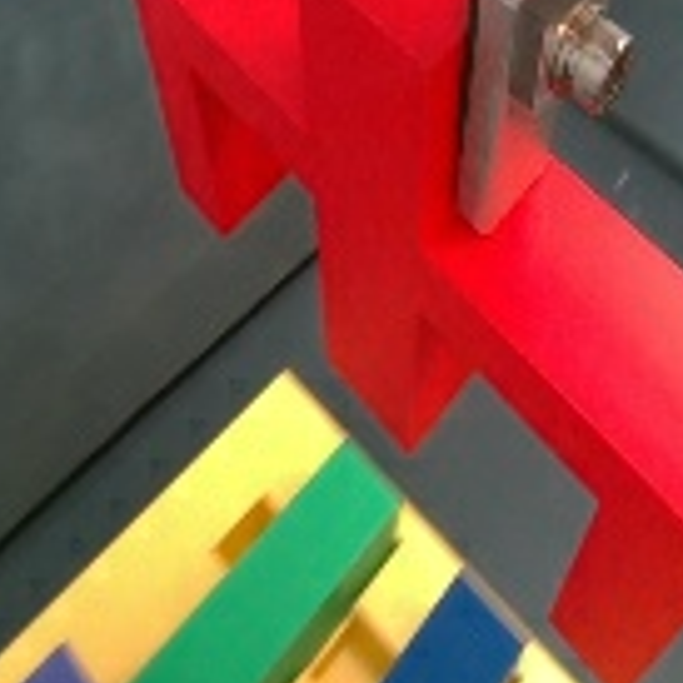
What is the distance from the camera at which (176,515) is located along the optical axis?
0.389m

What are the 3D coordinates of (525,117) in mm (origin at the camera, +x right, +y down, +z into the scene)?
(30, -27, 124)

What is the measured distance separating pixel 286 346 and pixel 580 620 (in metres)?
0.356

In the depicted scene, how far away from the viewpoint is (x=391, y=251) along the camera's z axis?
0.147 m

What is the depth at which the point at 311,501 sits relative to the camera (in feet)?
1.192

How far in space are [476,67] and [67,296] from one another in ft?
1.239

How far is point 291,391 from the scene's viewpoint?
1.396ft

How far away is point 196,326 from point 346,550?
0.186 meters

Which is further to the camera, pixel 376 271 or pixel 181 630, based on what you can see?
pixel 181 630

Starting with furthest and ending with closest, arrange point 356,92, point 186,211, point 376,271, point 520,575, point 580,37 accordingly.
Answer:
point 186,211, point 520,575, point 376,271, point 356,92, point 580,37

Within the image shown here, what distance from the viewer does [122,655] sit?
0.355m

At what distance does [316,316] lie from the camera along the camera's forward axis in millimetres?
525

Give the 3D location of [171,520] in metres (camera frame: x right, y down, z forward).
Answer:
(-0.082, 0.065, 0.387)

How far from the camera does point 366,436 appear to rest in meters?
0.480

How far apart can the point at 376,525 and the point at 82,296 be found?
20.8cm

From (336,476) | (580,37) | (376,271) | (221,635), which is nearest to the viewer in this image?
(580,37)

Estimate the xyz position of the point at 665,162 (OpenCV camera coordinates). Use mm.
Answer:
(261, -108, 610)

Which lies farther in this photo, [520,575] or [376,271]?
[520,575]

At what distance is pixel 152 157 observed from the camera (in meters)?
0.476

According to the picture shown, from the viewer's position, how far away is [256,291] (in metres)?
0.517

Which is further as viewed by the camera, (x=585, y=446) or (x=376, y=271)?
(x=376, y=271)

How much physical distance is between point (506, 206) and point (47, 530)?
1.221 ft

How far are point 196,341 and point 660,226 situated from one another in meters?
0.348
